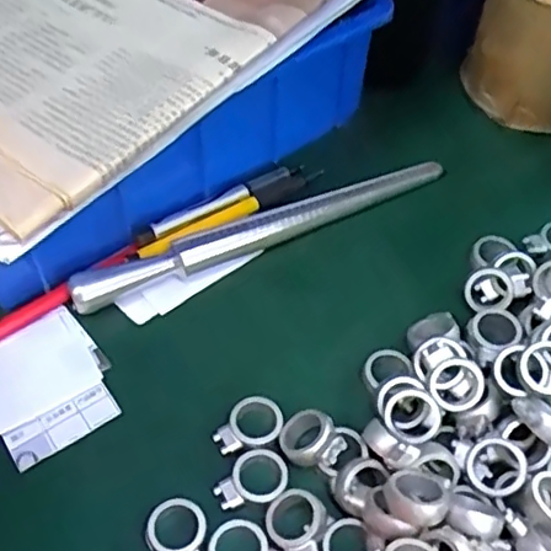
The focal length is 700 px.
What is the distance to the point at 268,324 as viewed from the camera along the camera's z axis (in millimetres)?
375

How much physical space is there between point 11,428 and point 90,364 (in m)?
0.050

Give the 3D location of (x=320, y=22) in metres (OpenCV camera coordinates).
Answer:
(0.024, -0.136, 0.382)

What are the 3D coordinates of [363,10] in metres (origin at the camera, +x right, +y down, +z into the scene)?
(0.050, -0.152, 0.407)

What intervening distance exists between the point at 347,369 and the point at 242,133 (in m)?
0.149

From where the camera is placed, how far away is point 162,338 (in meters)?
0.384

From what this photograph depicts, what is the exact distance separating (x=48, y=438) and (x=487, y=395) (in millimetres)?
215

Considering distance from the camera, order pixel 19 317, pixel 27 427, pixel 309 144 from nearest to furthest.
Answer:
1. pixel 27 427
2. pixel 19 317
3. pixel 309 144

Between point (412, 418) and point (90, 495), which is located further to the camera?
point (412, 418)

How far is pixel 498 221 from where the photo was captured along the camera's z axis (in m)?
0.426

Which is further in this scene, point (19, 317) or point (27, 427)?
point (19, 317)

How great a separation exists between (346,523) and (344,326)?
0.108m

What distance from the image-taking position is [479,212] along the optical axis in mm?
430

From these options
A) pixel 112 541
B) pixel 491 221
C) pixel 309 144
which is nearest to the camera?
pixel 112 541

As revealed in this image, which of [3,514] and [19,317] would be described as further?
[19,317]

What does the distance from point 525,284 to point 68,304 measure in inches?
9.98

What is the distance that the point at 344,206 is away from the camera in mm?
427

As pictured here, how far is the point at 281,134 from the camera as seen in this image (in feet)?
1.448

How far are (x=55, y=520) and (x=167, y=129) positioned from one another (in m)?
0.186

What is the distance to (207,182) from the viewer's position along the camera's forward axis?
424 millimetres

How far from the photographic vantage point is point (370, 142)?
1.535 feet

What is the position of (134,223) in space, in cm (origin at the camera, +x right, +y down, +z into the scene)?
(-8.2, -3.0, 40.7)

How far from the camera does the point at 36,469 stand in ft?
1.090
